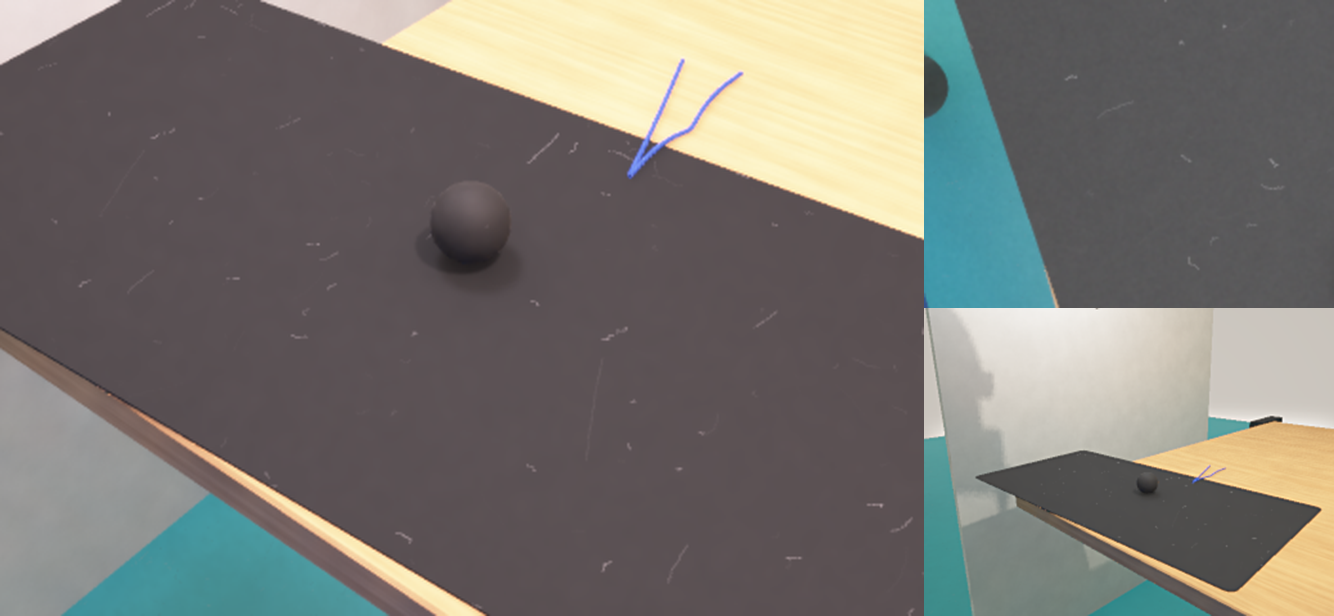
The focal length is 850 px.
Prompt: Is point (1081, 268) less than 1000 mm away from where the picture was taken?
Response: yes

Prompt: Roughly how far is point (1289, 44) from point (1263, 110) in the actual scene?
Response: 39 mm

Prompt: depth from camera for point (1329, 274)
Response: 478 mm

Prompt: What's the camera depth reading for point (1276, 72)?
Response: 465 mm

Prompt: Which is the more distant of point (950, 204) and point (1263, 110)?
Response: point (950, 204)

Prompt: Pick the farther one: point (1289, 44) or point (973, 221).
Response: point (973, 221)

